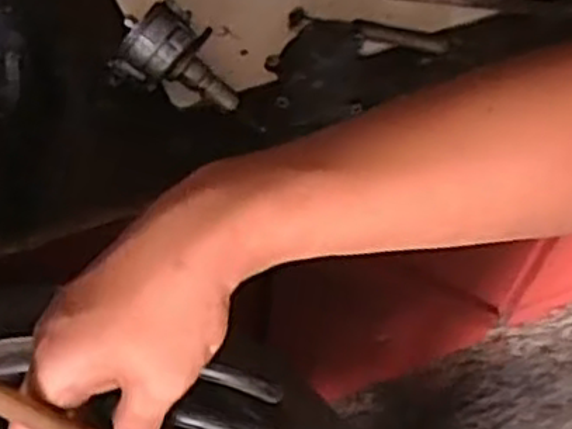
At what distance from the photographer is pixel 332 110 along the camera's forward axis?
0.89 metres

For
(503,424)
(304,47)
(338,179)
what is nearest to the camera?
(338,179)

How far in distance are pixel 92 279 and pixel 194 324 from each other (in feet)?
0.16

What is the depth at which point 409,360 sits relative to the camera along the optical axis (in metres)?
1.47

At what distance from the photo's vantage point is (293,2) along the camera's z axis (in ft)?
3.27

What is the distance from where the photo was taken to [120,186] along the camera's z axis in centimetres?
95.0

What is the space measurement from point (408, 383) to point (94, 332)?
3.786 feet

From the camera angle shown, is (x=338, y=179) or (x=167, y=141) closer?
(x=338, y=179)

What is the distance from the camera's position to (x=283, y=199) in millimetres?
369

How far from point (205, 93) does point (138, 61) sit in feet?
0.25

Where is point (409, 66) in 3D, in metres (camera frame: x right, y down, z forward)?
(0.130, -0.157, 0.952)

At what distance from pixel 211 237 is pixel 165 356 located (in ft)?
0.18

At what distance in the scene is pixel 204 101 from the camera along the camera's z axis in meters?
0.89

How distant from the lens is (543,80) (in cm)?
37.6

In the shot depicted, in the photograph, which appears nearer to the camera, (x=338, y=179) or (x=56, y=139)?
(x=338, y=179)

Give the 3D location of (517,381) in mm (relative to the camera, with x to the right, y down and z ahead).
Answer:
(374, 271, 1495)

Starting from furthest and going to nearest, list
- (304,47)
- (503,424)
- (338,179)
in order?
(503,424)
(304,47)
(338,179)

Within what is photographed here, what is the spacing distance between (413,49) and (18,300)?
0.49m

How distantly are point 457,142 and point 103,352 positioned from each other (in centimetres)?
17.0

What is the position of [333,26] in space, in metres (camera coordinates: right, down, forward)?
(0.048, -0.193, 0.914)

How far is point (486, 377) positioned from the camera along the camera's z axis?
1.49 m

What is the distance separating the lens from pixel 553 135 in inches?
14.76

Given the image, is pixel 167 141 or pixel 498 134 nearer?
pixel 498 134
